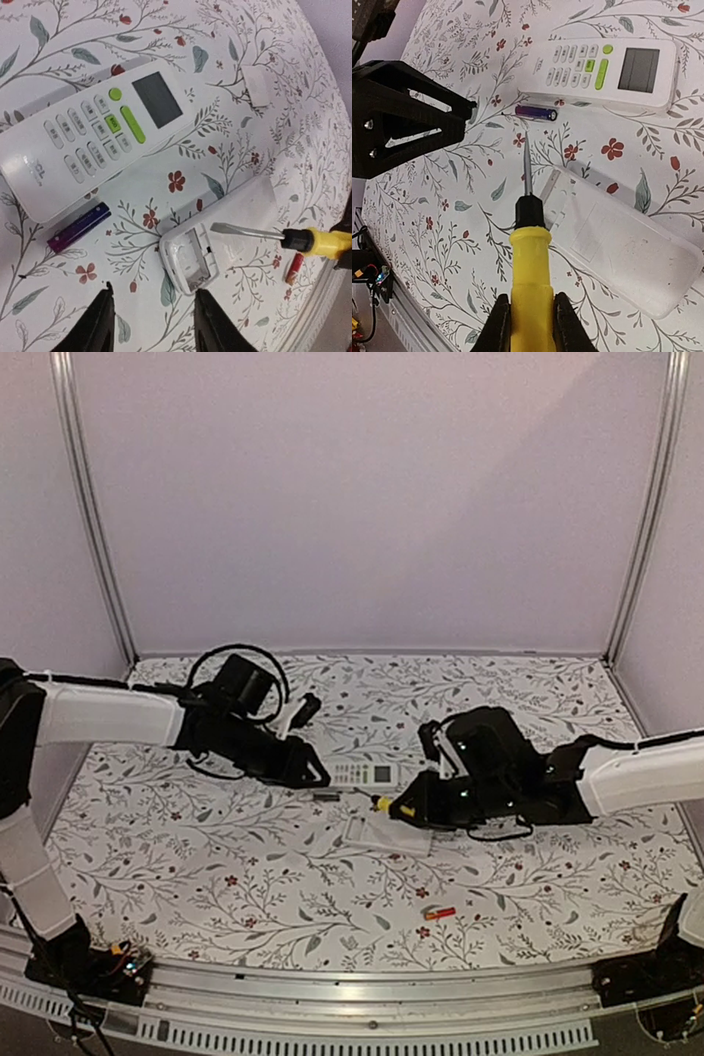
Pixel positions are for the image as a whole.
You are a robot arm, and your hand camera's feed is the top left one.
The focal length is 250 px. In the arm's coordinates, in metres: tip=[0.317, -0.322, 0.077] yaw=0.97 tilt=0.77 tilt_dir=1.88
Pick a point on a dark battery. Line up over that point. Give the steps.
Dark battery: at (78, 228)
Where the gripper would land: (100, 266)
Offset right in the picture ≈ -0.016 m
Offset up in the picture ≈ 0.025 m
Picture right, in the arm's axes = (cos(yaw), sin(yaw)) = (cos(0.97), sin(0.97)) = (0.565, 0.825)
Picture up, in the arm's axes = (-sin(yaw), cos(yaw)) = (-0.825, 0.565)
Move = offset right × picture right + offset up × picture up = -0.016 × (0.565, 0.825) + 0.025 × (-0.825, 0.565) = (-0.030, 0.001) m
New position = tip + move = (0.317, -0.322) + (-0.030, 0.001) = (0.287, -0.321) m
Distance to move = √((-0.030)² + 0.001²) = 0.030 m
Lined up to begin with (within 0.02 m)? 0.030 ≥ 0.02, so no
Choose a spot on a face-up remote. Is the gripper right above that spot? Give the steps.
Face-up remote: at (97, 139)
Where the gripper would land: (100, 266)
Offset right in the picture ≈ -0.008 m
Offset up in the picture ≈ 0.078 m
Picture right, in the arm's axes = (cos(yaw), sin(yaw)) = (cos(0.97), sin(0.97)) = (0.565, 0.825)
Picture up, in the arm's axes = (-sin(yaw), cos(yaw)) = (-0.825, 0.565)
Move = offset right × picture right + offset up × picture up = -0.008 × (0.565, 0.825) + 0.078 × (-0.825, 0.565) = (-0.069, 0.037) m
New position = tip + move = (0.317, -0.322) + (-0.069, 0.037) = (0.248, -0.285) m
Distance to move = √((-0.069)² + 0.037²) = 0.078 m
Lined up (within 0.02 m)? 0.078 ≥ 0.02, so no
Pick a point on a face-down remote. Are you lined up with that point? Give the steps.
Face-down remote: at (218, 238)
Where the gripper would land: (100, 266)
Offset right in the picture ≈ 0.087 m
Offset up in the picture ≈ 0.013 m
Picture right, in the arm's axes = (cos(yaw), sin(yaw)) = (cos(0.97), sin(0.97)) = (0.565, 0.825)
Picture up, in the arm's axes = (-sin(yaw), cos(yaw)) = (-0.825, 0.565)
Move = offset right × picture right + offset up × picture up = 0.087 × (0.565, 0.825) + 0.013 × (-0.825, 0.565) = (0.038, 0.079) m
New position = tip + move = (0.317, -0.322) + (0.038, 0.079) = (0.355, -0.243) m
Distance to move = √(0.038² + 0.079²) = 0.088 m
Lined up (within 0.02 m)? 0.088 ≥ 0.02, so no
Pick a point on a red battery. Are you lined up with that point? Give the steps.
Red battery: at (293, 267)
Where the gripper would land: (100, 266)
Offset right in the picture ≈ 0.240 m
Offset up in the picture ≈ -0.043 m
Picture right, in the arm's axes = (cos(yaw), sin(yaw)) = (cos(0.97), sin(0.97)) = (0.565, 0.825)
Picture up, in the arm's axes = (-sin(yaw), cos(yaw)) = (-0.825, 0.565)
Move = offset right × picture right + offset up × picture up = 0.240 × (0.565, 0.825) + (-0.043) × (-0.825, 0.565) = (0.171, 0.174) m
New position = tip + move = (0.317, -0.322) + (0.171, 0.174) = (0.488, -0.148) m
Distance to move = √(0.171² + 0.174²) = 0.244 m
Lined up (within 0.02 m)? 0.244 ≥ 0.02, so no
